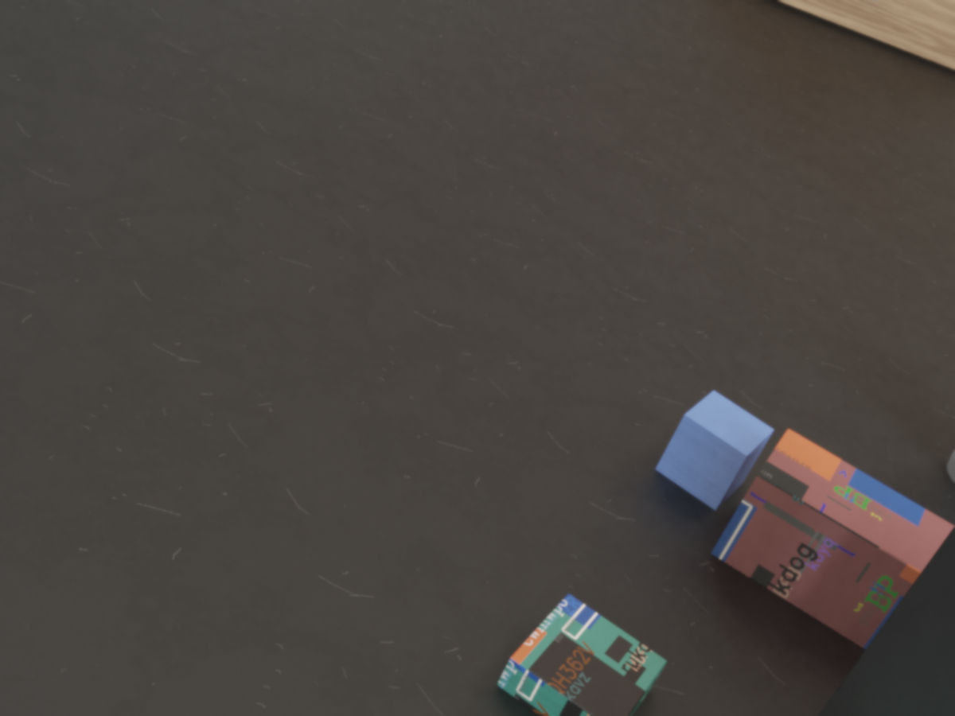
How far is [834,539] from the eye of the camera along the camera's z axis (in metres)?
0.833

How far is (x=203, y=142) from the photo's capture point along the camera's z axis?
110.8 cm

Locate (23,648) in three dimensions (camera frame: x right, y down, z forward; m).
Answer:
(-0.220, 0.141, 0.636)

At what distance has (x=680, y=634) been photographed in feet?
2.639

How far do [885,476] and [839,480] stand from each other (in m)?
0.190

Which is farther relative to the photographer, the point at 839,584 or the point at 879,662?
the point at 839,584

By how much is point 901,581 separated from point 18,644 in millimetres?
522

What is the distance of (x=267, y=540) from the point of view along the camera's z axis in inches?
29.56

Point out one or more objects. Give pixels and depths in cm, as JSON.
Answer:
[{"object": "cube", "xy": [714, 449], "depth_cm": 90.8}]

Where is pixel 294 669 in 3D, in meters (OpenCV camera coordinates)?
(-0.095, 0.162, 0.681)

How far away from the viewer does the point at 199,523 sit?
744mm

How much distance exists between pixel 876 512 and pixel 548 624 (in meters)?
0.252

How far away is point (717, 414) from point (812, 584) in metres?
0.139

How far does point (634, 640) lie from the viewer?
750mm

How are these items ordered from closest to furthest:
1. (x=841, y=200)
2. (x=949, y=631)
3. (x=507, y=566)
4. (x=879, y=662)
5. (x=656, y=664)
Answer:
(x=949, y=631) < (x=879, y=662) < (x=656, y=664) < (x=507, y=566) < (x=841, y=200)

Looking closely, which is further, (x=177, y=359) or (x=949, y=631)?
(x=177, y=359)

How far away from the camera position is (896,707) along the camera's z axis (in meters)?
0.632

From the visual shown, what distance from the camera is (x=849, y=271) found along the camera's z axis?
134.5 centimetres
